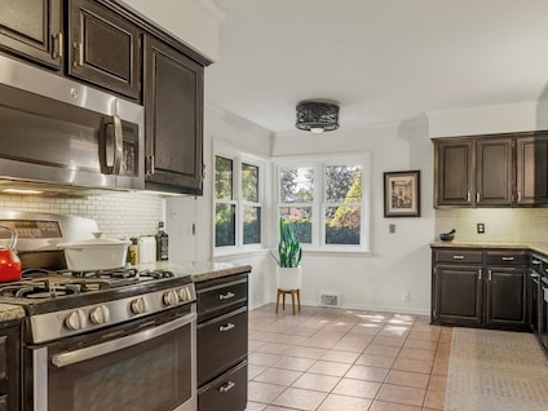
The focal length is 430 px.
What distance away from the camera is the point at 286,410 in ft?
8.71

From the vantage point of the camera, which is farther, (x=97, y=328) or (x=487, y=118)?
(x=487, y=118)

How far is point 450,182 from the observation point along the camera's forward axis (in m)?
4.99

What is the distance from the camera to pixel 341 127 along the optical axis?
19.2ft

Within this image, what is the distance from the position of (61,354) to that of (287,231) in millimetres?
4412

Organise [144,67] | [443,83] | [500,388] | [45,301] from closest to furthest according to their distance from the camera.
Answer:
[45,301], [144,67], [500,388], [443,83]

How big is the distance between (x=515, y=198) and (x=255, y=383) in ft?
11.7

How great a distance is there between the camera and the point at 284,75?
3954 mm

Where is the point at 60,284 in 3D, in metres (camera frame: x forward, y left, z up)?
(1.66, 0.80, -0.30)

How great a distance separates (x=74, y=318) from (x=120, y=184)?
83cm

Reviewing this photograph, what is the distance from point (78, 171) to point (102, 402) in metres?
0.97

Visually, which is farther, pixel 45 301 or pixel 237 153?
pixel 237 153

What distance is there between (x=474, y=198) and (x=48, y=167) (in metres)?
4.46

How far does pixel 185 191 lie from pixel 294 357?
6.19ft

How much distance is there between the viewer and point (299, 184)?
20.7 feet

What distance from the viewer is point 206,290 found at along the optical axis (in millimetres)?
2218

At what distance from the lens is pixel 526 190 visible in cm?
461

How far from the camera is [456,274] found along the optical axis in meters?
4.67

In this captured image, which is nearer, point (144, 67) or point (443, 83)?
point (144, 67)

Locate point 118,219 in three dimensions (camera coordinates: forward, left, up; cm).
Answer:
(274, 96, -9)

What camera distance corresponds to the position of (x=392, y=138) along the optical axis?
5.66 m

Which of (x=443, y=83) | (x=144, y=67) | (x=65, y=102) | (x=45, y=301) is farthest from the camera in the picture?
(x=443, y=83)

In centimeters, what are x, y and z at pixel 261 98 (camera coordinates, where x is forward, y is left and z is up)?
(469, 12, 114)
